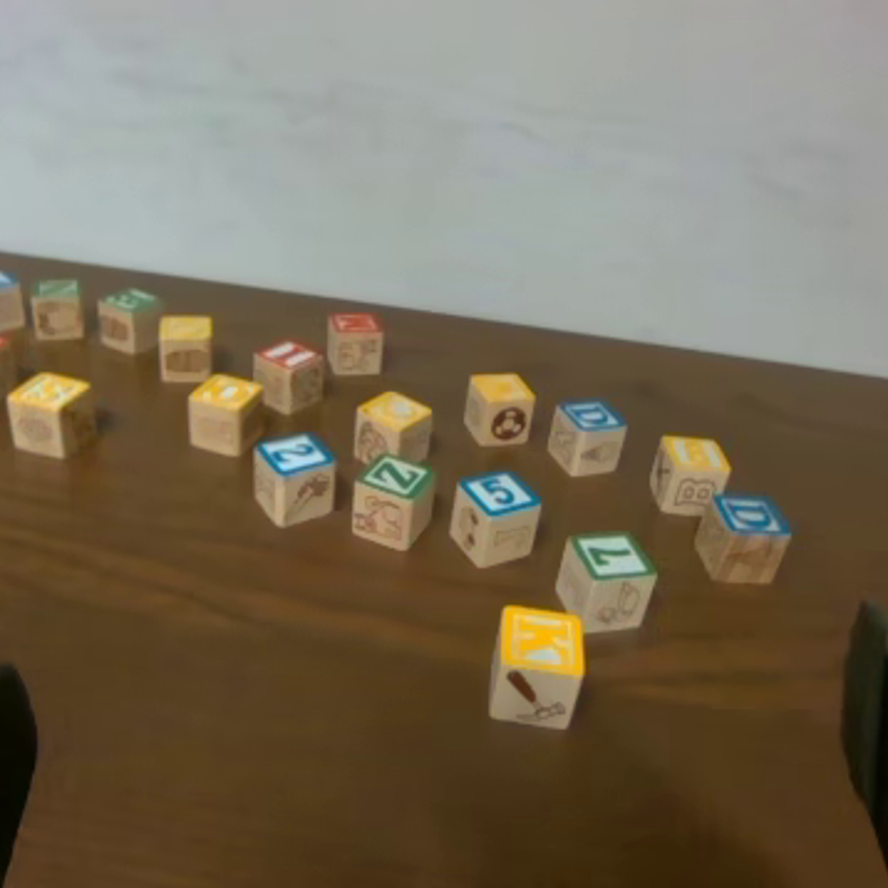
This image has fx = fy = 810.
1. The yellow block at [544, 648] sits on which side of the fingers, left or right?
In the photo, the yellow block at [544, 648] is found to the right of the gripper.
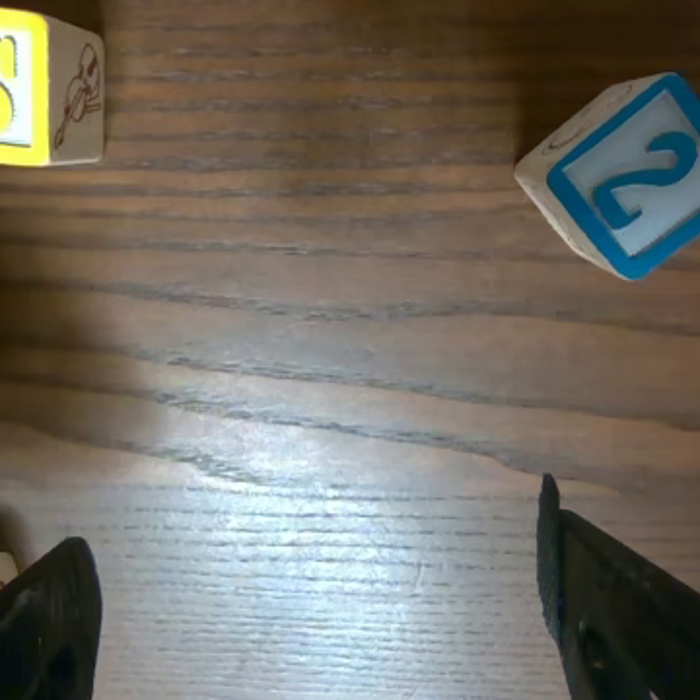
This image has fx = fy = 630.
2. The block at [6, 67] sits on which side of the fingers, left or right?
In the photo, the block at [6, 67] is found to the left of the gripper.
